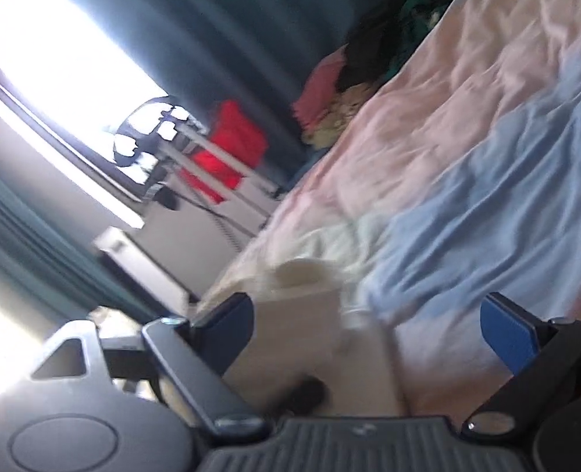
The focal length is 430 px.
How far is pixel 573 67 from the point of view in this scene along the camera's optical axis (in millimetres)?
311

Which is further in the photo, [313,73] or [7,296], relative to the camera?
[7,296]

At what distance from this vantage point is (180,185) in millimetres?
1877

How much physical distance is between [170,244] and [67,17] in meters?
1.171

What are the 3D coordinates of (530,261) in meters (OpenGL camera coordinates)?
(0.152, -0.019, -0.246)

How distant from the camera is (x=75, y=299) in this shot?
2.015 meters

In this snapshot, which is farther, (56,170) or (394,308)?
(56,170)

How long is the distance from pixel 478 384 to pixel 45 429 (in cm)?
22.9

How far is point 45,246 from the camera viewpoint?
1.911 metres

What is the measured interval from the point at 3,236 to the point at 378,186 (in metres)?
2.113

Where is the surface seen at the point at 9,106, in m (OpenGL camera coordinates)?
(-1.443, 0.592, -1.768)

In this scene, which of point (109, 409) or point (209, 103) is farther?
point (209, 103)

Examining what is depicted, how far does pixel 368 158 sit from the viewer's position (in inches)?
21.33

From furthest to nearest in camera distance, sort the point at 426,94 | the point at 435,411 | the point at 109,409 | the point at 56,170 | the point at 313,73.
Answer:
the point at 56,170 > the point at 313,73 > the point at 426,94 > the point at 435,411 > the point at 109,409

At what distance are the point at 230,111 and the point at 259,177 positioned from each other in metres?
0.239

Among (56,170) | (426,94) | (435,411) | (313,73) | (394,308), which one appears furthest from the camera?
(56,170)

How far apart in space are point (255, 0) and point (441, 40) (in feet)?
3.891

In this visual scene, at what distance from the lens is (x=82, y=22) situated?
5.327 feet

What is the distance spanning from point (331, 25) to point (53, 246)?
1628 mm

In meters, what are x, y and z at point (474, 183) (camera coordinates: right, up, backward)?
(0.159, 0.045, -0.350)

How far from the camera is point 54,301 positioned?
2010 mm

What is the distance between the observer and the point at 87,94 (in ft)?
5.894

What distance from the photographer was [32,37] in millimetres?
1652
